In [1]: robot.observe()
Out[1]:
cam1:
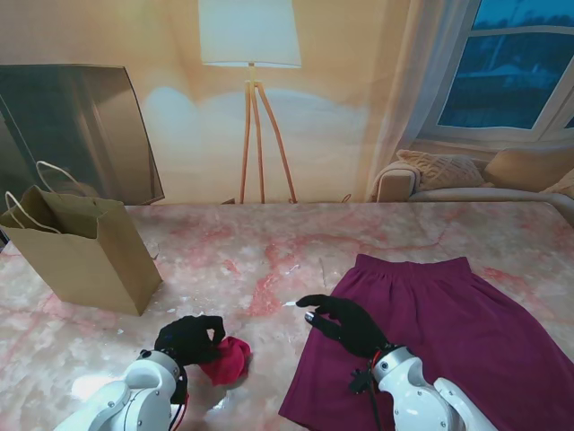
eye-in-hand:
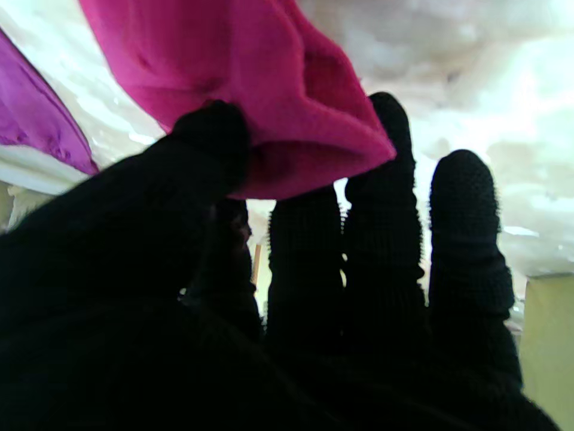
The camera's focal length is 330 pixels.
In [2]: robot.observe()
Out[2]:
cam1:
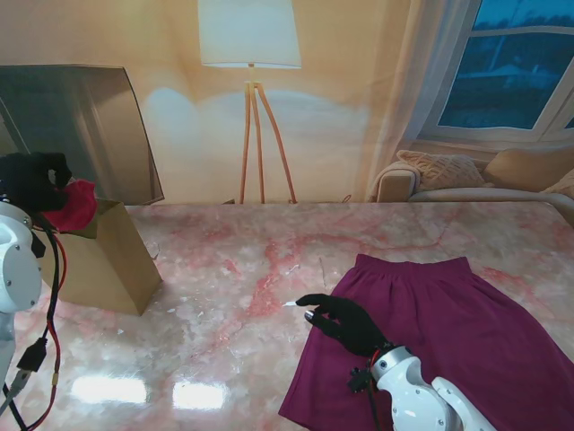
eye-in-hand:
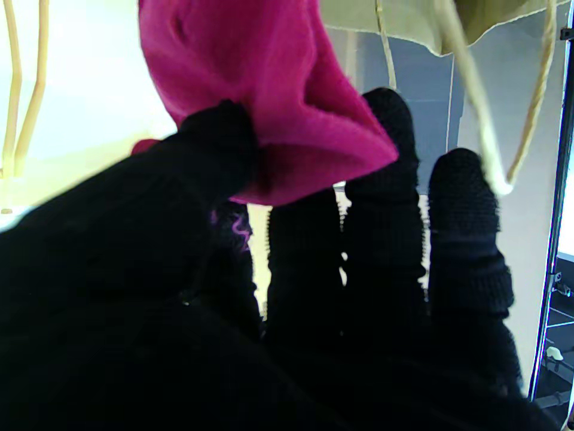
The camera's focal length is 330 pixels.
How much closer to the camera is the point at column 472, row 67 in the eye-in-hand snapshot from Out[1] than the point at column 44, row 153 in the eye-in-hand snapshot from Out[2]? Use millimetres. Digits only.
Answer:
369
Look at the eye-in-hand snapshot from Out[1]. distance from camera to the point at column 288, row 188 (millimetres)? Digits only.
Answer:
103
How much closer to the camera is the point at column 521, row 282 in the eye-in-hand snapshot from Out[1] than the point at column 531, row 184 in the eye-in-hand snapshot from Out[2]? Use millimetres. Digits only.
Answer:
300
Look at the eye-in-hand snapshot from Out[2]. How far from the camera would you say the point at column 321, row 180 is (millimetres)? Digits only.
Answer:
98
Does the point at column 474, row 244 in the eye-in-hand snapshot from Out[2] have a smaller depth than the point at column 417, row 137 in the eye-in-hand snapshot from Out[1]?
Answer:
Yep
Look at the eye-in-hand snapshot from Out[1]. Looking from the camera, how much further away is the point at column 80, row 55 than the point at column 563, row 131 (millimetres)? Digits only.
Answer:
77
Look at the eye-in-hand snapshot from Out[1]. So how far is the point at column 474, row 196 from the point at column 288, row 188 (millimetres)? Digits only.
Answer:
55
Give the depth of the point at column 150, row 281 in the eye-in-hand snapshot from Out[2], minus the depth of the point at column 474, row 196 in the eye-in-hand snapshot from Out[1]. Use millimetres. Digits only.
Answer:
-30
